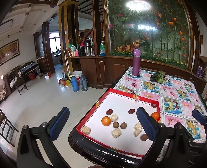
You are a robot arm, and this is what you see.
Q: Which of the two, the green leafy vegetable located at <157, 77> or the spot at <107, 50>, is further from the camera?
A: the green leafy vegetable located at <157, 77> B: the spot at <107, 50>
A: B
Q: What's the depth of the shallow red tray located at <123, 102> in this frame?
A: 20.1in B: 29.1in C: 14.0in D: 9.7in
A: C
Q: Order the spot at <120, 63> and the purple bottle located at <136, 63> by distance to the camera: which is closest?
A: the purple bottle located at <136, 63> B: the spot at <120, 63>
A: A
Q: How far does the shallow red tray located at <123, 102> sit from the spot at <107, 50>?
A: 236.6in B: 144.8in C: 88.6in D: 54.2in
A: D
Q: Has the spot at <131, 78> got more than 40in of space between it and the camera?
A: Yes B: No
A: B
Q: Going by depth from the camera, is the spot at <124, 77> the nearer one relative to the spot at <117, 21>?
A: Yes B: No
A: A
